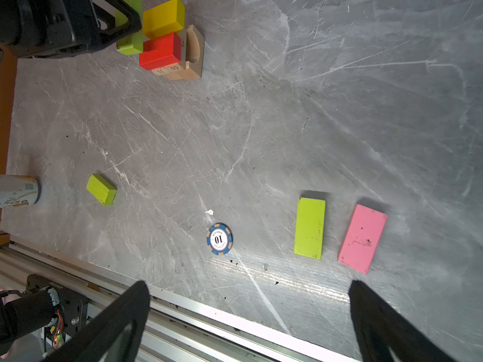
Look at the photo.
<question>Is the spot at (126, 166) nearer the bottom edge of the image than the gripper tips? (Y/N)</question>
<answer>N</answer>
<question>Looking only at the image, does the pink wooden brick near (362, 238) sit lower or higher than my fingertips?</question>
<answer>higher</answer>
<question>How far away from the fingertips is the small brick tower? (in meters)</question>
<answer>0.277</answer>
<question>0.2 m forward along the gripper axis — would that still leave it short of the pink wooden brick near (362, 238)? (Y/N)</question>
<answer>N</answer>
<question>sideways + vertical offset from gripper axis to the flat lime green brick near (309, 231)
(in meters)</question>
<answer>0.071 right; 0.066 down</answer>
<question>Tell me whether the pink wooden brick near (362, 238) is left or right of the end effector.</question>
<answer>right</answer>
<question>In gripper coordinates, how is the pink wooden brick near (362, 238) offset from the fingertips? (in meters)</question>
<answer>0.117 right; 0.058 down; 0.094 forward</answer>
